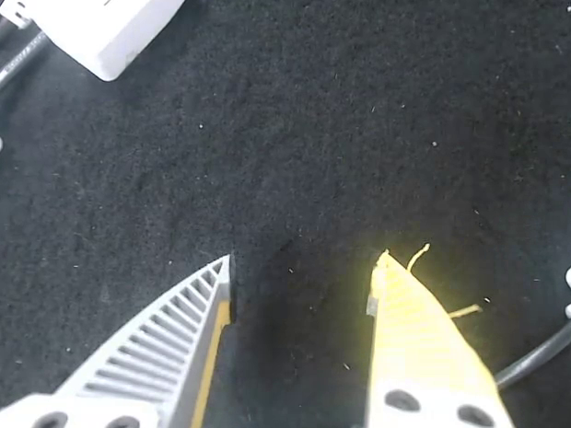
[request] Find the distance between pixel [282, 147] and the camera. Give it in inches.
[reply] From where the picture was taken, pixel [282, 147] is about 6 inches away.
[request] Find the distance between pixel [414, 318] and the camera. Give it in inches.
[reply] From where the picture was taken, pixel [414, 318] is about 4 inches away.
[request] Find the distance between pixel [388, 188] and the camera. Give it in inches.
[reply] From where the picture was taken, pixel [388, 188] is about 6 inches away.
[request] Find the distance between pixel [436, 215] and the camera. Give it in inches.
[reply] From where the picture was taken, pixel [436, 215] is about 6 inches away.
